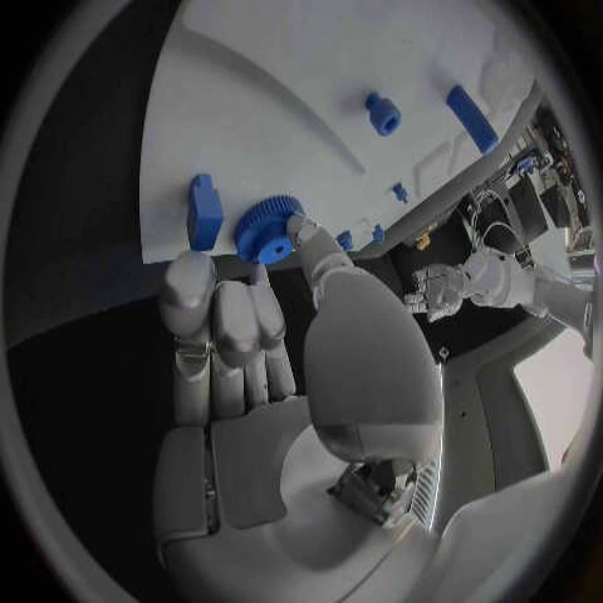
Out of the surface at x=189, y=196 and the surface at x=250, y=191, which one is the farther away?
The surface at x=250, y=191

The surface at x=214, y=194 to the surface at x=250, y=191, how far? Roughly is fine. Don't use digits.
Three centimetres

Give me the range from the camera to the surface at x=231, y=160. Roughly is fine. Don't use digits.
Seven centimetres

